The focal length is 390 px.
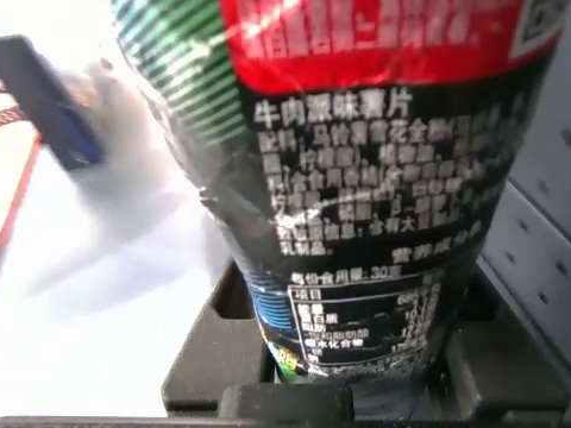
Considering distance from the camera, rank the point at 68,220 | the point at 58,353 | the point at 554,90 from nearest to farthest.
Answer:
the point at 554,90 < the point at 58,353 < the point at 68,220

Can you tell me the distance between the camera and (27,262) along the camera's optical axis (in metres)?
0.275

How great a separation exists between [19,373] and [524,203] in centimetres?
26.8

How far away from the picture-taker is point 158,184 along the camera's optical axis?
31.3 cm

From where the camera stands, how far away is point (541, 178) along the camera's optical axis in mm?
143

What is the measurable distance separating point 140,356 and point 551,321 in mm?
206

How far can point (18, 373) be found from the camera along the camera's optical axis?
0.727 ft

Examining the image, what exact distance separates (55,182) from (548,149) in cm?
34.3

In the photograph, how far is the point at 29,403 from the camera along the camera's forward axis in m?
0.210

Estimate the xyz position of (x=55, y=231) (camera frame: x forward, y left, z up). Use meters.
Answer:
(0.292, 0.164, -0.012)

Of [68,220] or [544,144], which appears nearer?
[544,144]

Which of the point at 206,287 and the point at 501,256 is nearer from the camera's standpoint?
the point at 501,256

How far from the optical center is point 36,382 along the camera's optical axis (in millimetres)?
217

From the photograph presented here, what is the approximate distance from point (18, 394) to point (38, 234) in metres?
0.116

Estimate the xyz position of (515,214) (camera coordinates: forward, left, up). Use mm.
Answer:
(163, -101, 0)

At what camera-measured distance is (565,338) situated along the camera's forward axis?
0.158m

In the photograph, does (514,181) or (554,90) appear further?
(514,181)

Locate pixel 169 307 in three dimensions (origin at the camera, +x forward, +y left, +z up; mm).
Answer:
(237, 68, -56)

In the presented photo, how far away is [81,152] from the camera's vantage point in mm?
322

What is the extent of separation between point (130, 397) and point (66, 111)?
209 mm

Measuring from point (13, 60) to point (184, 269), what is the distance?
17.6 centimetres

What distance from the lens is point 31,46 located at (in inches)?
10.44

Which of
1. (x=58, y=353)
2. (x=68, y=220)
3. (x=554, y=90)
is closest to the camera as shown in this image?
(x=554, y=90)
